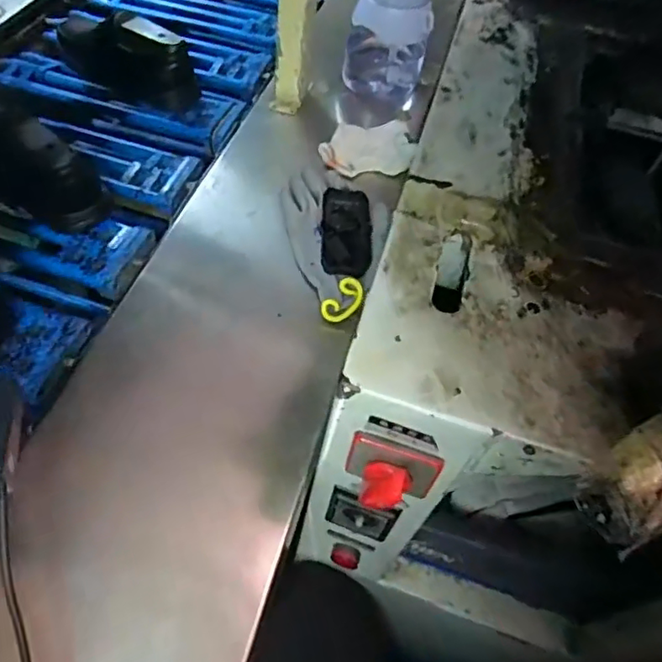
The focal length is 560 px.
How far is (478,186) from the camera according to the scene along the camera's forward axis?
47.2cm

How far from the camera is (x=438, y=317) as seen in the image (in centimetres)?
38.9

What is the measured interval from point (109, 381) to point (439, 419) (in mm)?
314

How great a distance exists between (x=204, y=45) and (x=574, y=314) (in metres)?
0.77

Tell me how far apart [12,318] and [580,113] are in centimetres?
59.3

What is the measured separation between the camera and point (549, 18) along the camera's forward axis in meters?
0.69

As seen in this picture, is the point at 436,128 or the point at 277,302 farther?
the point at 277,302

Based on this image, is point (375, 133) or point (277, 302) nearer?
point (277, 302)

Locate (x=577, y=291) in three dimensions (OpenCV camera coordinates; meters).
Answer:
(0.171, -0.028, 0.415)

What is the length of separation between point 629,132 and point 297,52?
1.299 ft

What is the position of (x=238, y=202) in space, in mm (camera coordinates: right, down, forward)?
(-109, -149, 642)

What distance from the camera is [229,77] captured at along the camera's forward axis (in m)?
0.84

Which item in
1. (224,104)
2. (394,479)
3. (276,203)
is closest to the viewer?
(394,479)

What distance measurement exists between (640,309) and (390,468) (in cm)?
20.5

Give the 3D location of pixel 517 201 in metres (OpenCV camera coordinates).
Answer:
(0.150, -0.106, 0.470)

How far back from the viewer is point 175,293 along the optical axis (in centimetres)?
56.2

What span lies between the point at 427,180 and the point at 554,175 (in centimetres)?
11.4

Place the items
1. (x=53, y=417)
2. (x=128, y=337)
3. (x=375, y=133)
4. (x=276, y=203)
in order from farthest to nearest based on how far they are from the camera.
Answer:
(x=375, y=133) > (x=276, y=203) > (x=128, y=337) > (x=53, y=417)

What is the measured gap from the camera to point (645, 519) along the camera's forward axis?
0.848ft

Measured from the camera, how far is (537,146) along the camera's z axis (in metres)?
0.52

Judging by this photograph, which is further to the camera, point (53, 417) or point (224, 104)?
point (224, 104)

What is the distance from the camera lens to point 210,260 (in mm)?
593

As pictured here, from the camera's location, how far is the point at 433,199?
1.499ft
